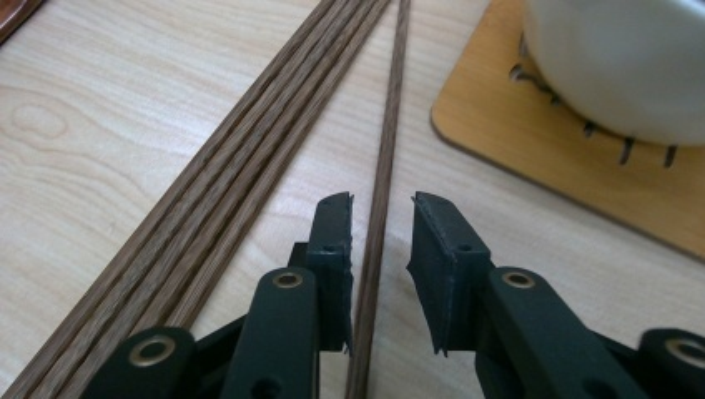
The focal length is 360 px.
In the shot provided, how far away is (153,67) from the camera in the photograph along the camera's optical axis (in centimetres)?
15.4

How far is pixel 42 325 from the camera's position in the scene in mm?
116

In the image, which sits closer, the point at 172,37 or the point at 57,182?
the point at 57,182

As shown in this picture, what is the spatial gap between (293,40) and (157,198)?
8.6cm

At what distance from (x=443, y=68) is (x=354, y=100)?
41 mm

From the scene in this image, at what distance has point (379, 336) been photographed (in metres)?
0.116

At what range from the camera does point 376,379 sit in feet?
0.367

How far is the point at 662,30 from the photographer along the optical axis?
0.082 metres

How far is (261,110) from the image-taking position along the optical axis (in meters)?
0.142

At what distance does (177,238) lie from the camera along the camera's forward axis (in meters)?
0.122

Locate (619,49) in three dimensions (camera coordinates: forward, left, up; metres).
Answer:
(0.093, -0.070, 0.039)

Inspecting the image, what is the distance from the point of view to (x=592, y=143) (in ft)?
0.454

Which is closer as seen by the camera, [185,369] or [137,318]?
[185,369]

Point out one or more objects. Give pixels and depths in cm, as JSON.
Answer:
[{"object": "wooden coaster", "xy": [514, 142], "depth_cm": 13.9}, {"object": "single dark chopstick", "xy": [391, 125], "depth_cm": 14.4}, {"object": "white bowl", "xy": [614, 57], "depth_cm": 9.6}]

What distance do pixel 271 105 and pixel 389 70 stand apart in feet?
0.171

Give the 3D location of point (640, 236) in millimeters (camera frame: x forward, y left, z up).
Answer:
(128, -104, -14)

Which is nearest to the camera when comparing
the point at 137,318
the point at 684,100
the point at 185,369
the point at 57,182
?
the point at 185,369

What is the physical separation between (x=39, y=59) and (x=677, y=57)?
0.224 m
